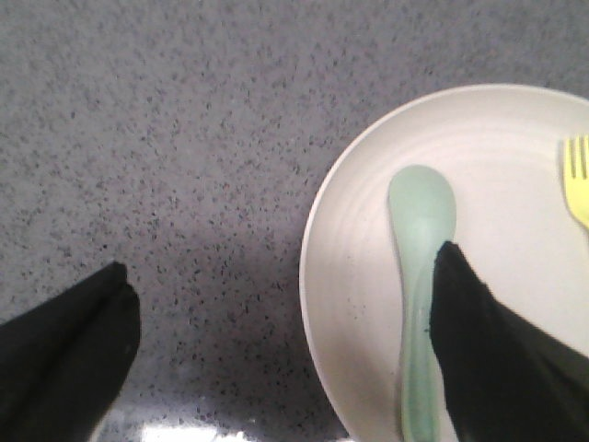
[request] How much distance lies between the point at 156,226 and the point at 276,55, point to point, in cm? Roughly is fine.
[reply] 14
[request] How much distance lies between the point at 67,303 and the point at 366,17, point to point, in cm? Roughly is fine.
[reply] 29
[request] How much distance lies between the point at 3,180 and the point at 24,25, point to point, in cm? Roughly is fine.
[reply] 12
